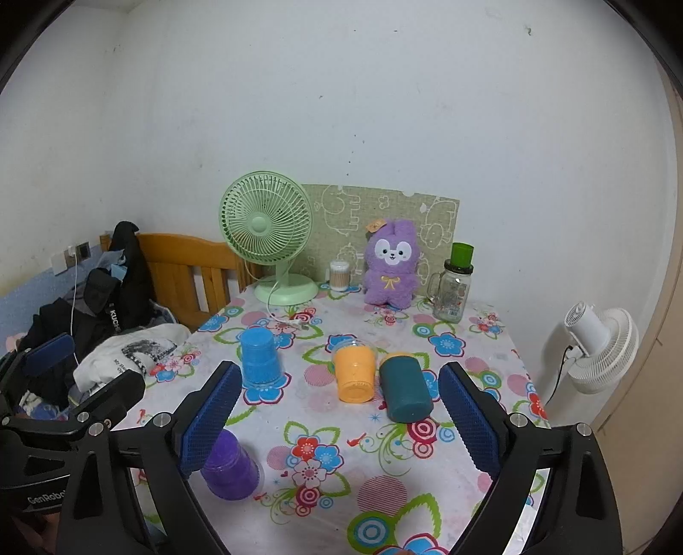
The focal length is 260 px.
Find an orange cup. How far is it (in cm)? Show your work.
Pixel: (354, 357)
Edges: (334, 370), (375, 370)
Apparent size = 375 - 334 = 41 px
Actual size ≈ 6.0 cm
Depth = focal length * actual size / apparent size = 260 * 6.0 / 41 = 38.0 cm
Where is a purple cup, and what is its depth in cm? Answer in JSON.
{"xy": [231, 473], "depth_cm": 19.8}
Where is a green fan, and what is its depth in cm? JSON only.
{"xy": [267, 214], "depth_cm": 51.3}
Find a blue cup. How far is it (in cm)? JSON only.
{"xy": [261, 369], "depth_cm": 38.4}
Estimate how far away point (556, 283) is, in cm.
61.7
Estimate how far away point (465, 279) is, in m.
0.55
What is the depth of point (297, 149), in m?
0.64
